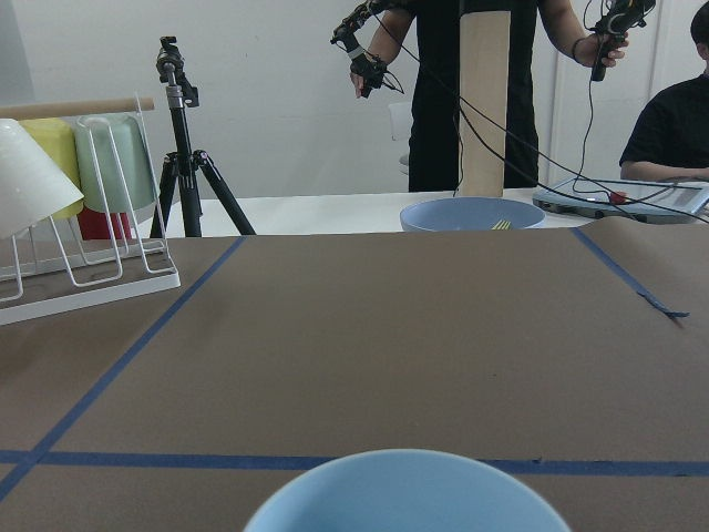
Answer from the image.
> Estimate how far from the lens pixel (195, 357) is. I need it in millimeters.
372 mm
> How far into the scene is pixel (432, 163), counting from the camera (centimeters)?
153.2 cm
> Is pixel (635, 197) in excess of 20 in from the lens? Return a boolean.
True
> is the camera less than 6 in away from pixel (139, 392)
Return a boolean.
False
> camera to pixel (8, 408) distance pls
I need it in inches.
12.7 in
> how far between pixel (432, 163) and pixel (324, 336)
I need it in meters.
1.224 m
